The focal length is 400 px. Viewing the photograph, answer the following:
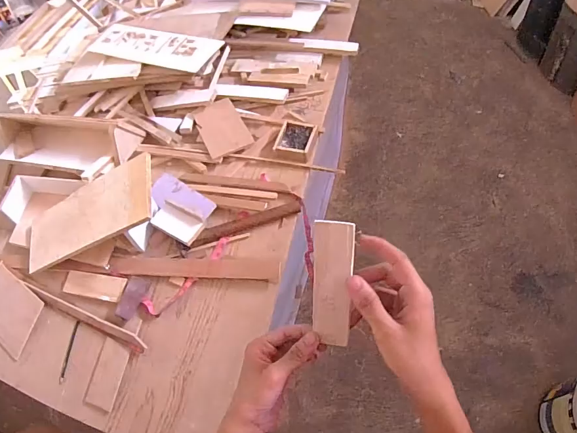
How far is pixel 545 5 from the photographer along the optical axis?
6.697 feet

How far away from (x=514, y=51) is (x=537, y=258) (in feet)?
5.46

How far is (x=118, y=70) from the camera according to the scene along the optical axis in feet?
3.77

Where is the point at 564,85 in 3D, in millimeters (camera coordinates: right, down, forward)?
(1759, -916, 2074)

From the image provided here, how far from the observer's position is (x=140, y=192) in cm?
85.4

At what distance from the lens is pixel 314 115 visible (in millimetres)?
1145

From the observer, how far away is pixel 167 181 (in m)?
1.05

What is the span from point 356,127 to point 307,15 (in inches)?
38.60

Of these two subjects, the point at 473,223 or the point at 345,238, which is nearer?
the point at 345,238

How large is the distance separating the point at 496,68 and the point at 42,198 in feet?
8.79

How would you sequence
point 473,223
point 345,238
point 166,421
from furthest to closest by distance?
point 473,223 > point 166,421 > point 345,238

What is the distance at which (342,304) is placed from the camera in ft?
1.29

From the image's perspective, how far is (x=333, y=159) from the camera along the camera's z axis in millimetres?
2016

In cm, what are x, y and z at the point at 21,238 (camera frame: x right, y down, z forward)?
(-78.7, 4.1, 99.9)

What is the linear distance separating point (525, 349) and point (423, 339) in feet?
4.77

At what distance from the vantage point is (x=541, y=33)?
2161 millimetres

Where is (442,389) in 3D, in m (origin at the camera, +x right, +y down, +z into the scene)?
(0.144, 0.160, 0.333)

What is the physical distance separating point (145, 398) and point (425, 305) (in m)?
0.68

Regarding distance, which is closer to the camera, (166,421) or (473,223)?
(166,421)

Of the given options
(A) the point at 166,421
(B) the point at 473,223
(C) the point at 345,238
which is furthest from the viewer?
(B) the point at 473,223

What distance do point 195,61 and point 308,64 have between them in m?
0.35

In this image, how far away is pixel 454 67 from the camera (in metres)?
2.40
